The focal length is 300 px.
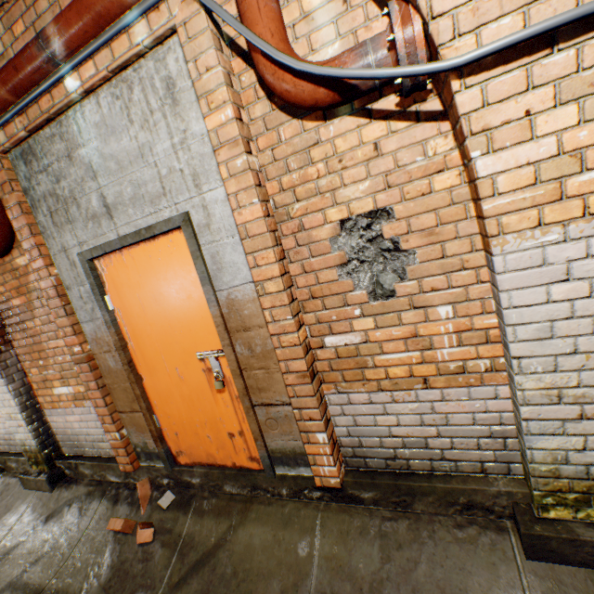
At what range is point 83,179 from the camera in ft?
7.72

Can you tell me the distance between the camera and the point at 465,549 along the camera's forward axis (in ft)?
6.04

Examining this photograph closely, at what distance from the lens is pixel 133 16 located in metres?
1.72

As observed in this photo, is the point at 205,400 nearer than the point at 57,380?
Yes

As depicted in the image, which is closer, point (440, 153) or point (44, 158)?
point (440, 153)

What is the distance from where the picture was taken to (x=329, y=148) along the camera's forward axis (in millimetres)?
1752

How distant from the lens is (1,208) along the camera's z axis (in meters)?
2.77

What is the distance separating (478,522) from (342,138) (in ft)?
8.36

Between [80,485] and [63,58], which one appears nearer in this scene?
[63,58]

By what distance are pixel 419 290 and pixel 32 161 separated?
127 inches

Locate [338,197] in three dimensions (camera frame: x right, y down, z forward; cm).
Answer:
(25, -61, 181)

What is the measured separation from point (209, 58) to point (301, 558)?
131 inches

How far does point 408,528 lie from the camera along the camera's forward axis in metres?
2.02

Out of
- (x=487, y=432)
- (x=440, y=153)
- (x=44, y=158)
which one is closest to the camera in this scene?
(x=440, y=153)

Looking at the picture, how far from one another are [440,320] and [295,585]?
6.74 feet

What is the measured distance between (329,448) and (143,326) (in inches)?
72.8

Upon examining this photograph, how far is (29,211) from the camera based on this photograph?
2.64 m

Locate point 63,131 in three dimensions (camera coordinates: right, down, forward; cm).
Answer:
(-180, -128, 229)

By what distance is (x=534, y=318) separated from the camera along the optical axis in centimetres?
146

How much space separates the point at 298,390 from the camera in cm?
209

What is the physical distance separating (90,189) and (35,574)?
3.62m

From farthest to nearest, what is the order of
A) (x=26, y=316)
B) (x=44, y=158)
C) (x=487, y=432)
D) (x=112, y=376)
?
(x=26, y=316) → (x=112, y=376) → (x=44, y=158) → (x=487, y=432)

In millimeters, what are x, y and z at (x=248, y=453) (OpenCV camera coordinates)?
(-424, 1360, 2582)
